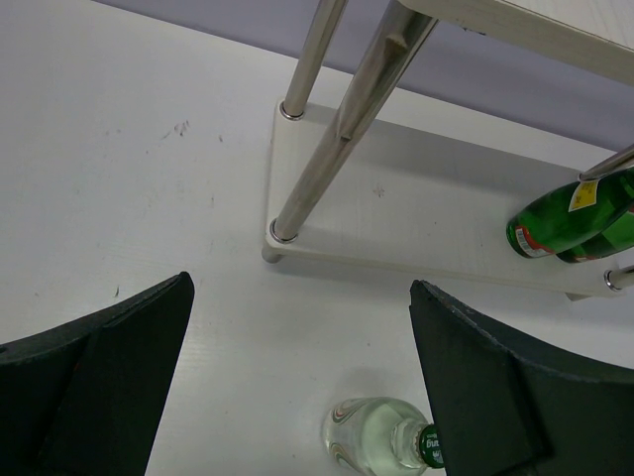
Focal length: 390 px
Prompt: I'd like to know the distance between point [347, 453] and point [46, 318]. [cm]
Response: 30.3cm

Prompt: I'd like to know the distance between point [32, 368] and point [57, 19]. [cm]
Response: 58.6cm

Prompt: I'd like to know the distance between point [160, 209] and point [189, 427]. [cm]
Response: 22.9cm

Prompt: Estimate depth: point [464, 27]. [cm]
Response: 17.2cm

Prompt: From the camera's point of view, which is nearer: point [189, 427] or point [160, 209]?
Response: point [189, 427]

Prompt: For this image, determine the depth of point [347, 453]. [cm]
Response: 33.5cm

